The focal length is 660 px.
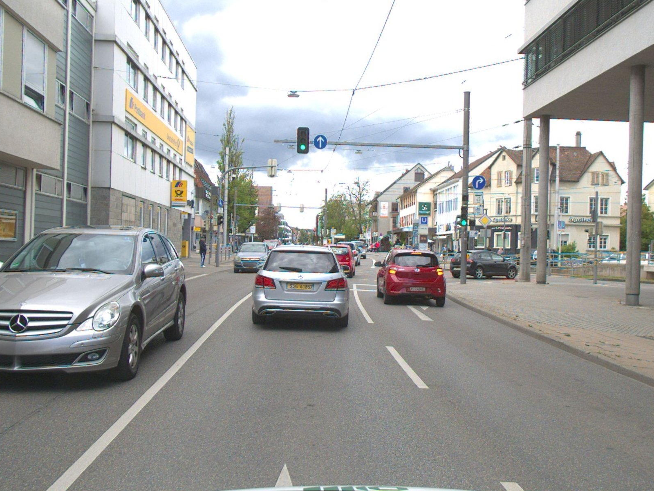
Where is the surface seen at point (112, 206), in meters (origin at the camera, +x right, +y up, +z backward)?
(-9.89, 1.74, -30.28)

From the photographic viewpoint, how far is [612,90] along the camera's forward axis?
23.2 m

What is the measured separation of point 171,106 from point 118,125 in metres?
13.8

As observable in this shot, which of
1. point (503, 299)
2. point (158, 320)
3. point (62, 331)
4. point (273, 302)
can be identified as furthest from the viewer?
point (503, 299)

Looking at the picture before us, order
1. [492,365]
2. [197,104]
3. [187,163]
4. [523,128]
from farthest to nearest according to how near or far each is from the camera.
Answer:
[197,104]
[187,163]
[523,128]
[492,365]

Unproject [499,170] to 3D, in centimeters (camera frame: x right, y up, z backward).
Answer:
(2056, 853, -7863)

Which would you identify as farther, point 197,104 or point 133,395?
point 197,104

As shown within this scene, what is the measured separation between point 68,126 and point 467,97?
16.6m

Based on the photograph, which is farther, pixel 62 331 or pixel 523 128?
pixel 523 128

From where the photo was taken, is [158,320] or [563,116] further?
[563,116]

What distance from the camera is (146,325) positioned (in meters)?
7.83

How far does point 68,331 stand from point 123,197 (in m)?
26.4

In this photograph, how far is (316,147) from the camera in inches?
1090

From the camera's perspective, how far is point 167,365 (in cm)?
814

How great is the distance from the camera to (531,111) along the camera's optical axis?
27.4 metres

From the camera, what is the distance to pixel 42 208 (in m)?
24.3

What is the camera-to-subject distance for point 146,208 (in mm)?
37095

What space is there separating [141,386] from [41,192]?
1962 cm

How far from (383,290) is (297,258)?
29.3ft

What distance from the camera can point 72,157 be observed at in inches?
1078

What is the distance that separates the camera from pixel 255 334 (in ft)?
37.1

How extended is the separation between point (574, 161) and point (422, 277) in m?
63.6

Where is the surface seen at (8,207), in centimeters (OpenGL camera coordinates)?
(-1032, 118, -2128)
